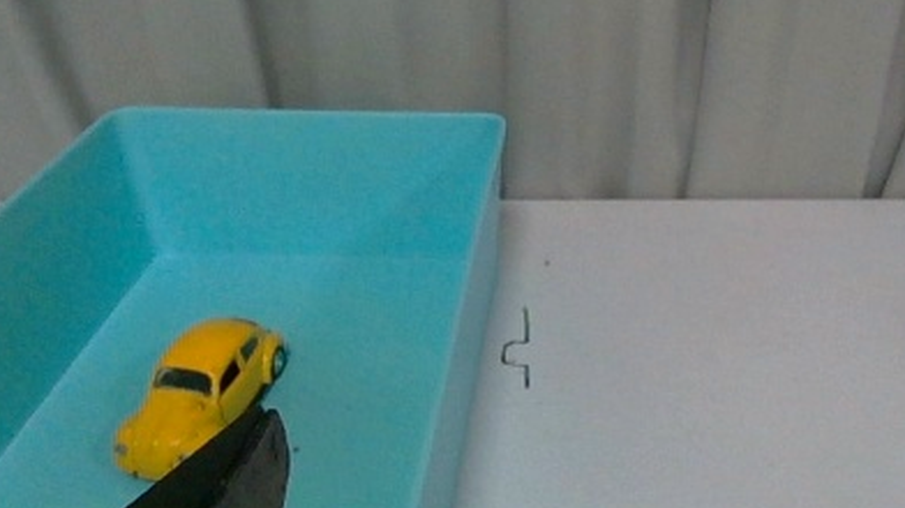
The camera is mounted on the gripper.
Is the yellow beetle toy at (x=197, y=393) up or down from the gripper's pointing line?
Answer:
Move the gripper down.
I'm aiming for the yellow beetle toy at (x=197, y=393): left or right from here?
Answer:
The answer is left.
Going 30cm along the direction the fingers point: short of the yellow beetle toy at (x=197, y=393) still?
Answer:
No.
